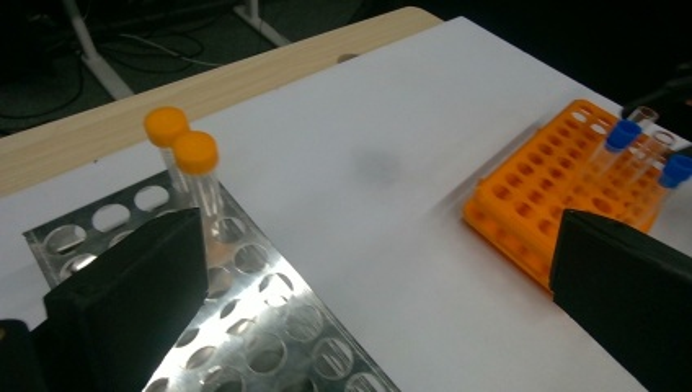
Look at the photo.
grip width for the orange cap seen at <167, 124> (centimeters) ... 2
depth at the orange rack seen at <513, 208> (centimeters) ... 29
